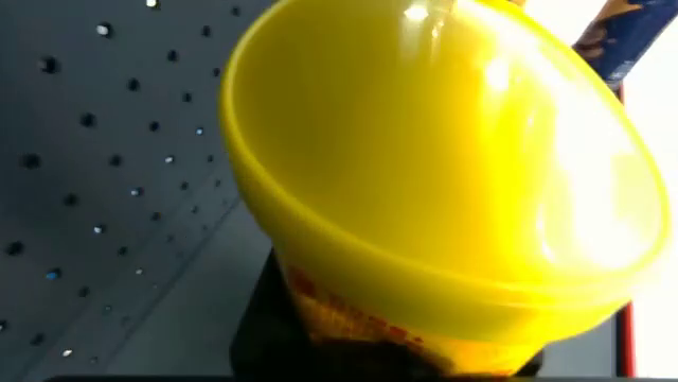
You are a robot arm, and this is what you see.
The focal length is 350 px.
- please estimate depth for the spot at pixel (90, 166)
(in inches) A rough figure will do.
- Depth: 6 in.
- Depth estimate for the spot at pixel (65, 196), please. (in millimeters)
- It's roughly 156 mm from the lens.
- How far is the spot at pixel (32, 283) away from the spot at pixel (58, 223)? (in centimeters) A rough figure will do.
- Roughly 3 cm.
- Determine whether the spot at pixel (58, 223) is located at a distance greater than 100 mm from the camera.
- Yes.
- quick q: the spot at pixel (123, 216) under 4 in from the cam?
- No.
